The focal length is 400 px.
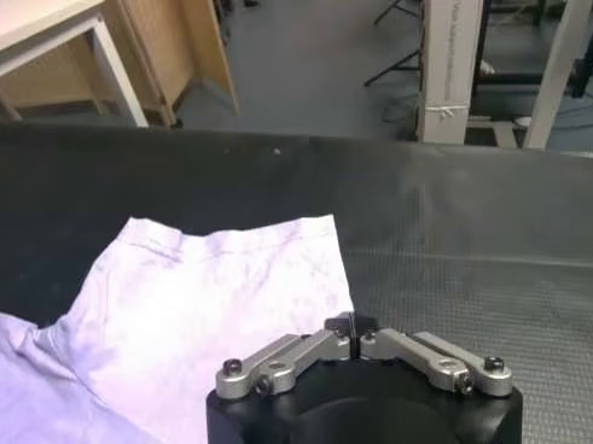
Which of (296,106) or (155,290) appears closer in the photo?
(155,290)

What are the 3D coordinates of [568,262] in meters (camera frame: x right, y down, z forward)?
(0.170, 0.025, 0.233)

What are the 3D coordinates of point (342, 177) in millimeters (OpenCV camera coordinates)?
(38, -36, 326)

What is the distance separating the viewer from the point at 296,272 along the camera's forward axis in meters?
0.261

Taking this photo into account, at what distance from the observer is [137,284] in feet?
0.843

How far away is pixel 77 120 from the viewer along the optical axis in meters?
2.136

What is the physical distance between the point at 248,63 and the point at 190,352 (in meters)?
2.652

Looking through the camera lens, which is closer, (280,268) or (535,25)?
(280,268)

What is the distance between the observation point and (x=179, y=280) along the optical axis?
0.266m

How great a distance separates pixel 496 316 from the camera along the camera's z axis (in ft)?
0.711

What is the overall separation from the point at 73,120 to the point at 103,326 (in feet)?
7.351

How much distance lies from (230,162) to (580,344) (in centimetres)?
29.3

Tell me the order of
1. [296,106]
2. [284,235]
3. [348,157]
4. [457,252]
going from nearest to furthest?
[457,252]
[284,235]
[348,157]
[296,106]

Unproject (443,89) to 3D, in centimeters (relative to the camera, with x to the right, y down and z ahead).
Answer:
(37.6, -33.7, 98.7)

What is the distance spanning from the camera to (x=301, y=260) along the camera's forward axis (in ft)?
0.874

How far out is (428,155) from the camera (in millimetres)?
330

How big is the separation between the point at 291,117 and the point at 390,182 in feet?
5.920

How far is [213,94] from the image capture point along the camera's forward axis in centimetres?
233.0

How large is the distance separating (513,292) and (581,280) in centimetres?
4.2

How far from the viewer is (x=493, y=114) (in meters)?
1.805

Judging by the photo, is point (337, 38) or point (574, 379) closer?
point (574, 379)

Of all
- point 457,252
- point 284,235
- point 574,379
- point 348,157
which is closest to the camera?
point 574,379

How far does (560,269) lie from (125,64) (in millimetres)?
2065
